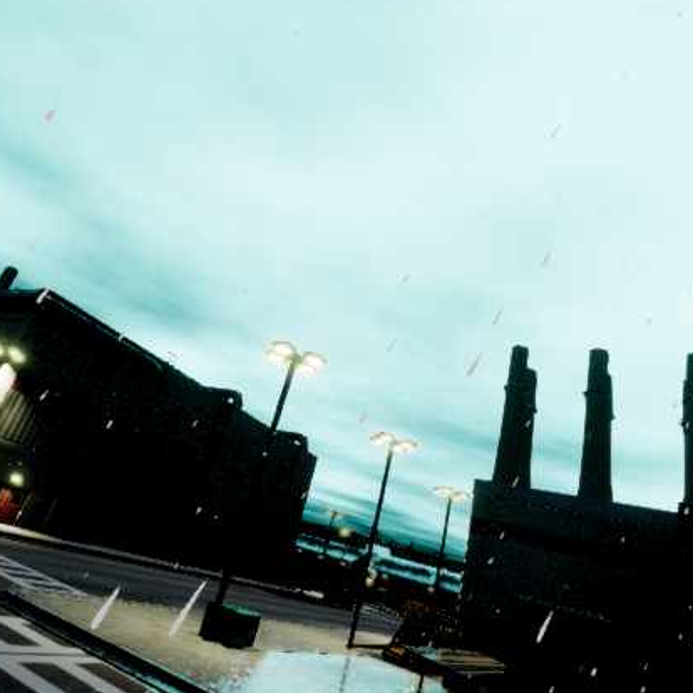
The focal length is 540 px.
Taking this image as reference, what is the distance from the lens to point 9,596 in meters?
15.6

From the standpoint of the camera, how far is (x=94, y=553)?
120ft

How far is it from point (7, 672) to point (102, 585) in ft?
51.9

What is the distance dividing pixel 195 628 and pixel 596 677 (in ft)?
41.0

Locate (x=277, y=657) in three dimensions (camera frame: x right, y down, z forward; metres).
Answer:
(-2.35, 10.23, 18.78)

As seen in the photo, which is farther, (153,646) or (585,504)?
(585,504)

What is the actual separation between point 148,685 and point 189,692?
0.94m

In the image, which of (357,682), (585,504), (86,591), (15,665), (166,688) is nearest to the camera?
(15,665)

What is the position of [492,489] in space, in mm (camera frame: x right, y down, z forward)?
(9714, 9397, 37190)

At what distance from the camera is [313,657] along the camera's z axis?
69.3ft

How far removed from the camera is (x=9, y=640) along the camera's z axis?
40.4ft

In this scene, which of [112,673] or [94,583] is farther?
[94,583]

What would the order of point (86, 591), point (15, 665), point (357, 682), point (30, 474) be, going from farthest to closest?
point (30, 474) > point (86, 591) > point (357, 682) > point (15, 665)

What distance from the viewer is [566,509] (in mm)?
34795

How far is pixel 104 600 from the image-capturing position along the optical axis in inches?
757

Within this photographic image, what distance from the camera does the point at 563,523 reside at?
34801 mm

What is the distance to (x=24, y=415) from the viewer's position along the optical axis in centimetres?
3639

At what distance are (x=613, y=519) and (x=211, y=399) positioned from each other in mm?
34902

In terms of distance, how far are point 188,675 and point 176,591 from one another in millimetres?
19624

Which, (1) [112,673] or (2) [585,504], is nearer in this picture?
(1) [112,673]

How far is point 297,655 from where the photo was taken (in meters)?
20.3

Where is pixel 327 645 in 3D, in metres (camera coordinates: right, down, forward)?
(-0.92, 13.29, 25.40)

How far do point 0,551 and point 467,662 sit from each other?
2108 centimetres
